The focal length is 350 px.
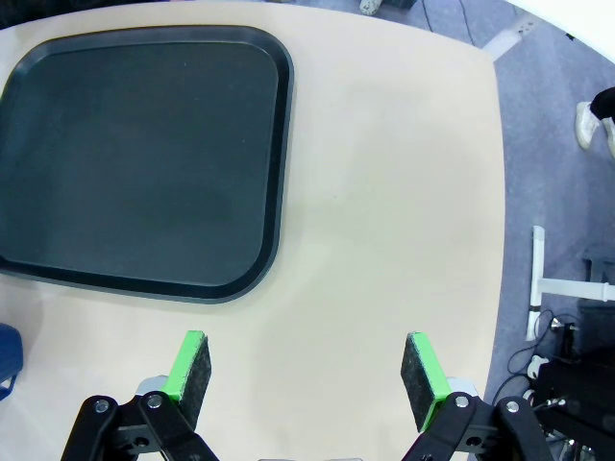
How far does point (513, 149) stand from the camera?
1288 mm

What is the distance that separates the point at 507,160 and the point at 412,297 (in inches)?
50.24

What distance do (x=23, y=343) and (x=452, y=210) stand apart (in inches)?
18.80

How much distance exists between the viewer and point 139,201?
0.292 meters

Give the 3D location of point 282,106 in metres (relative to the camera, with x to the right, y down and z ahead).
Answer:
(-0.024, -0.124, 0.306)

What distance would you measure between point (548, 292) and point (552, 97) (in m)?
0.974

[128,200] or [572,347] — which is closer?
[128,200]

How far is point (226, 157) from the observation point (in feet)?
0.993

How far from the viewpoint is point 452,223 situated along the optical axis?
32.9cm

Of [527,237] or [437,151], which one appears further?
[527,237]

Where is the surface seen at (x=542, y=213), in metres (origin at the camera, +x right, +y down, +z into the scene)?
(1.039, -0.116, 1.297)

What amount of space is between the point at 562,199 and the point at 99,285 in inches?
68.68

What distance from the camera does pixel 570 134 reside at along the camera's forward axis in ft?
4.397

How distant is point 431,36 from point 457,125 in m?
0.114

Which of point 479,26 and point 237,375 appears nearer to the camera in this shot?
point 237,375

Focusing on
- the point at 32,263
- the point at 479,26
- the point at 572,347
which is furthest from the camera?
the point at 479,26

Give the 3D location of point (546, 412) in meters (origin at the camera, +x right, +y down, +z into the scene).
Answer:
(0.995, 0.721, 1.079)

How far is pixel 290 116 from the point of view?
0.993 feet

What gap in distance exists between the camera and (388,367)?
31.6cm

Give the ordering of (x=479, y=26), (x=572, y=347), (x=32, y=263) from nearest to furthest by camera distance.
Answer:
1. (x=32, y=263)
2. (x=572, y=347)
3. (x=479, y=26)

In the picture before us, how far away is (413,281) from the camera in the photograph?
32.2 centimetres

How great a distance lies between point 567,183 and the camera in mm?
1323

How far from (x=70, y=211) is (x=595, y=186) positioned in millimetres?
2041
